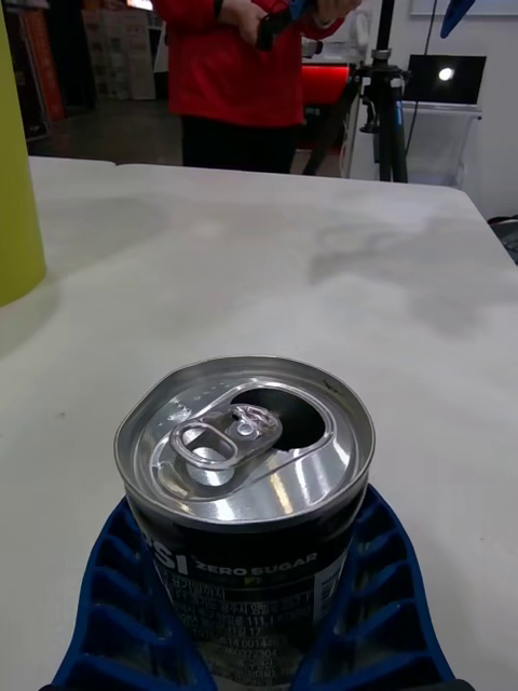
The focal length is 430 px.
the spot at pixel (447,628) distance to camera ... 152 millimeters
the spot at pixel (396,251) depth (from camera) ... 458 millimeters
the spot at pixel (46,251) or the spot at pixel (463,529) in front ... the spot at pixel (463,529)
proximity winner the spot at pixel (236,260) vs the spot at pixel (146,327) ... the spot at pixel (146,327)
